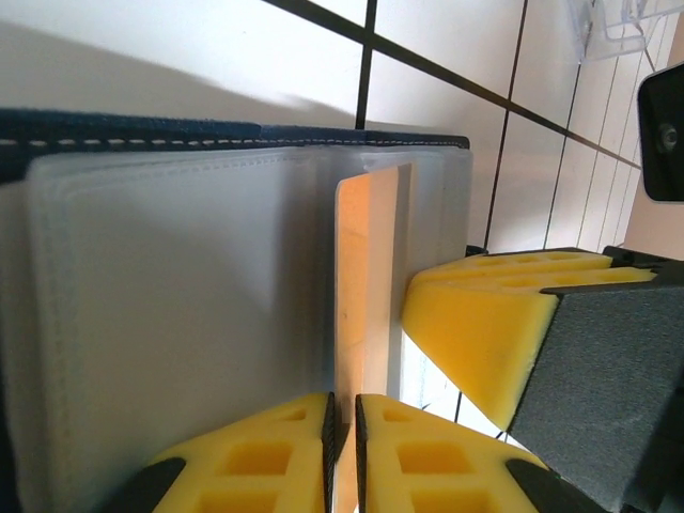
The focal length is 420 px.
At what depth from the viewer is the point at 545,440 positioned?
10.0 centimetres

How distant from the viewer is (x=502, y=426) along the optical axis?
101 mm

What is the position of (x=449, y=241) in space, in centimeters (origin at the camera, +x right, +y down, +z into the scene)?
(3.9, -0.6, 15.2)

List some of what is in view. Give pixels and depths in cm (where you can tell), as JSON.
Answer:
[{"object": "card holder", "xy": [160, 321]}, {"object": "tan credit card", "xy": [369, 267], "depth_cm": 10.5}]

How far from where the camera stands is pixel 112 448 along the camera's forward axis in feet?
0.223

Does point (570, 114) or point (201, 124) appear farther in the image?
point (570, 114)

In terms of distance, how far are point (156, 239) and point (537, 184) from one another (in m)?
0.217

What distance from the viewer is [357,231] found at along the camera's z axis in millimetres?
97

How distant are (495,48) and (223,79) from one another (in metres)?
0.124

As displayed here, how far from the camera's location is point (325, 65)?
0.321ft

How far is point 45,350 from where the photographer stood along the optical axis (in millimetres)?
60

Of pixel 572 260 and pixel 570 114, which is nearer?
pixel 572 260

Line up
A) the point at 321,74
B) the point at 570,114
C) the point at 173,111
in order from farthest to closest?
the point at 570,114 → the point at 321,74 → the point at 173,111

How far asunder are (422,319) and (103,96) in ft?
0.301

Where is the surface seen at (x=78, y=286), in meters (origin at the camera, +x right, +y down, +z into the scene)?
(-0.038, 0.004, 0.061)

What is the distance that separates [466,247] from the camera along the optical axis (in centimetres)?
17.3

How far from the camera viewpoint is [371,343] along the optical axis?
0.371 ft

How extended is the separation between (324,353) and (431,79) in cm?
9.0
